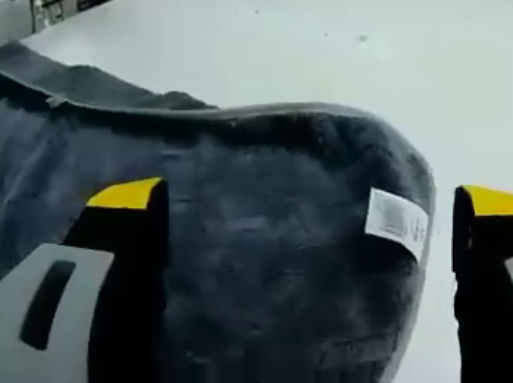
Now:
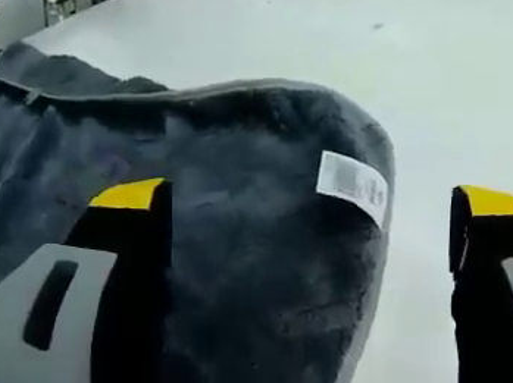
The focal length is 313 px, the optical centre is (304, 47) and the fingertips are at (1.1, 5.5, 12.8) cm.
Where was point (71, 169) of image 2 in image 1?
[85, 184]
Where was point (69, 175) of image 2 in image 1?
[83, 190]
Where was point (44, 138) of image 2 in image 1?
[45, 149]
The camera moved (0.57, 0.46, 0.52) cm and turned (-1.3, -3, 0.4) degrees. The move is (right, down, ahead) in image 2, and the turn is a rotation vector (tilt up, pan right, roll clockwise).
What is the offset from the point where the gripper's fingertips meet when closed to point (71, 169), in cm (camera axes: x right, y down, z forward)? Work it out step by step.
Same point in image 1: (85, 184)
Lens distortion: too large to triangulate
Depth by eye ≈ 18.0 cm
Right of the camera ≈ -18.3 cm
Down from the camera ≈ 9.6 cm
Offset = (right, down, depth) - fingertips = (-18.3, 9.6, 18.0) - (1.1, 5.5, 12.8) = (-19.4, 4.1, 5.2) cm
Between the fingers? no
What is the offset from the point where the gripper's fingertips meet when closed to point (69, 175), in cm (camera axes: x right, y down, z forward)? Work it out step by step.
Same point in image 1: (83, 190)
Lens distortion: too large to triangulate
Depth by eye ≈ 17.4 cm
Right of the camera ≈ -18.0 cm
Down from the camera ≈ 9.9 cm
Offset = (right, down, depth) - fingertips = (-18.0, 9.9, 17.4) - (1.1, 5.5, 12.8) = (-19.1, 4.4, 4.6) cm
Between the fingers? no
